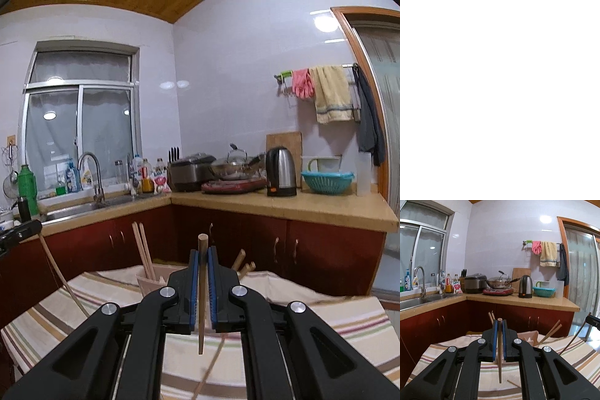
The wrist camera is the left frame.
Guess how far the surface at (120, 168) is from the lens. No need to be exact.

1.52 meters

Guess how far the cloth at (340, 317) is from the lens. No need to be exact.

0.29 meters

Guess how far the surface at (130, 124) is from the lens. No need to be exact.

1.68 meters

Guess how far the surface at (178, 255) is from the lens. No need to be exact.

1.21 meters

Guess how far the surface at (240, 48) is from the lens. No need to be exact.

1.15 meters

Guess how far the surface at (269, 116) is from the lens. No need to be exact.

1.15 meters

